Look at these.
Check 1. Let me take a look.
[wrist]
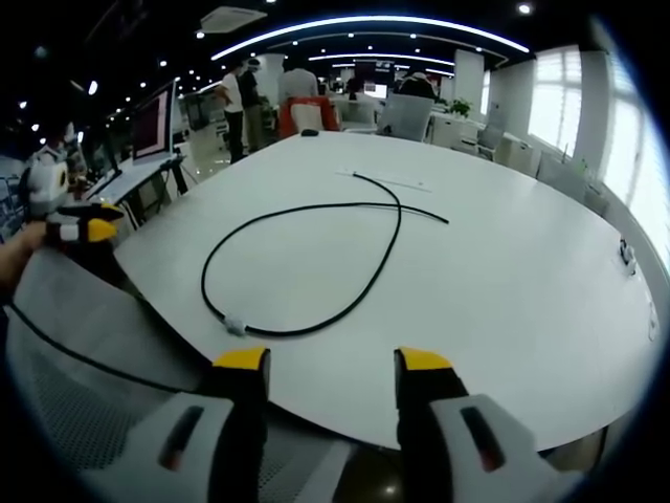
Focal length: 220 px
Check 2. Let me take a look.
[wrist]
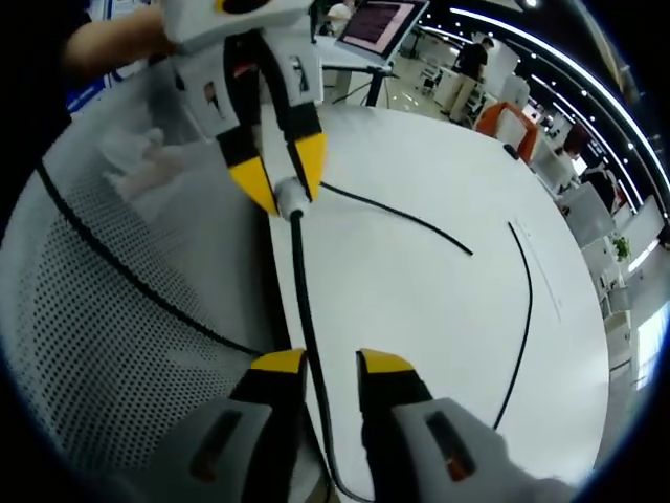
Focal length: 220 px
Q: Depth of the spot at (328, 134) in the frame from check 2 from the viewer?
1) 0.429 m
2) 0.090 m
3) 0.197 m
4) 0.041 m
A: 1)
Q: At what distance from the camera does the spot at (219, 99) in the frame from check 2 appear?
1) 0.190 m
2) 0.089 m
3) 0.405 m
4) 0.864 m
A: 2)
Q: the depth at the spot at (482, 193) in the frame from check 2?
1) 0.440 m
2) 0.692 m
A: 1)
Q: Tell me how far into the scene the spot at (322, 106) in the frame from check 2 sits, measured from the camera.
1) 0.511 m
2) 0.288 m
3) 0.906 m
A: 1)
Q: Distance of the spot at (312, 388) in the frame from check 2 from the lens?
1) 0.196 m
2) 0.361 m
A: 1)
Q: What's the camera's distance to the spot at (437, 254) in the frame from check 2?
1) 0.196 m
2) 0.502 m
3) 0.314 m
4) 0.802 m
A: 3)
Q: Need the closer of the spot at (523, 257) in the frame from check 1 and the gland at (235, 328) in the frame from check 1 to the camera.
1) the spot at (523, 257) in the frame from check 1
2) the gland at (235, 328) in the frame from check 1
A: 2)
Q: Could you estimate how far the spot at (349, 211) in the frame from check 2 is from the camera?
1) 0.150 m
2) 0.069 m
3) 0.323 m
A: 3)
